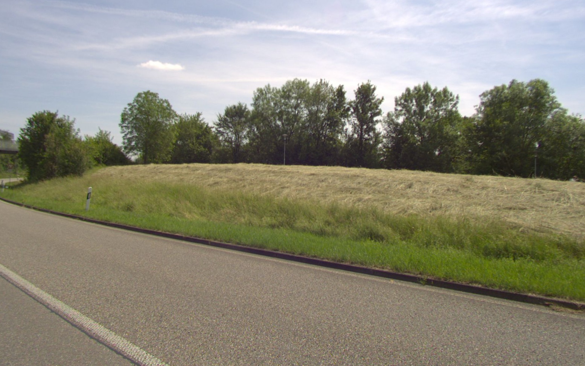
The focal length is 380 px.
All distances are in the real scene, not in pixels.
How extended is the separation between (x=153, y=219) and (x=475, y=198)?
957 centimetres

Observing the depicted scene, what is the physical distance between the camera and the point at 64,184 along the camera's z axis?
30.2 metres

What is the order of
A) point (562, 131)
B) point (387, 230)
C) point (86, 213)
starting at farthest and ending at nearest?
1. point (562, 131)
2. point (86, 213)
3. point (387, 230)

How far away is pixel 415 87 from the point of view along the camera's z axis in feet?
132

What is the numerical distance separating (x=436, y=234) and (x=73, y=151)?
37723mm

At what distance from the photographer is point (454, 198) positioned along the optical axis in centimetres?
1125

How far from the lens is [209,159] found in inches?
2543

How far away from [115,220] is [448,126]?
34.6 metres

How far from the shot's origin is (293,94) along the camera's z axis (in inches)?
1806

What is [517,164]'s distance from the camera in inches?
1269

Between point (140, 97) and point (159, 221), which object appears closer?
point (159, 221)

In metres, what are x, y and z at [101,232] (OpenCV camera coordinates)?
(-5.43, 1.36, 10.44)

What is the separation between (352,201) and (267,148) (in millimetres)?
41649

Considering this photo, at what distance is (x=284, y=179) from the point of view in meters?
17.1

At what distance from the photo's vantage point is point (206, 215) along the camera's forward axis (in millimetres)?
12996

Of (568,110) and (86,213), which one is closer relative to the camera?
(86,213)

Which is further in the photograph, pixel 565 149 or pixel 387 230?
pixel 565 149

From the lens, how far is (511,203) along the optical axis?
33.7 ft

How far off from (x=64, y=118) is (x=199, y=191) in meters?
33.3

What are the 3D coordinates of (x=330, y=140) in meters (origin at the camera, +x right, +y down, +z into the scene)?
(4.51, -4.91, 45.12)

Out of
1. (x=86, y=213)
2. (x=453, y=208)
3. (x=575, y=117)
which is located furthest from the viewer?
(x=575, y=117)

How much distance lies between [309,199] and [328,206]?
1177 mm

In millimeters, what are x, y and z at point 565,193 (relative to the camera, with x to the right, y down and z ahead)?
(7202, 264, 10380)
